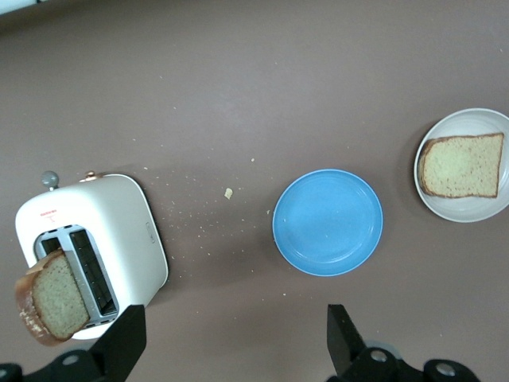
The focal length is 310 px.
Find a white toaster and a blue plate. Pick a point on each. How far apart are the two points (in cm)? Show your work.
White toaster: at (96, 231), depth ≈ 41.7 cm
Blue plate: at (328, 224), depth ≈ 57.5 cm
Offset in the image plane ≈ 35.1 cm
Depth offset = 57.5 − 41.7 = 15.8 cm
Distance = √(offset in the image plane² + depth offset²) = √(35.1² + 15.8²) = 38.5 cm
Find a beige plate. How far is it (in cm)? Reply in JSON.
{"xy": [461, 208], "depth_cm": 56.2}
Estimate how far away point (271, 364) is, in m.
0.63
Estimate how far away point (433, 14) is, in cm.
51.8
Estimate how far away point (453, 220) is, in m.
0.55
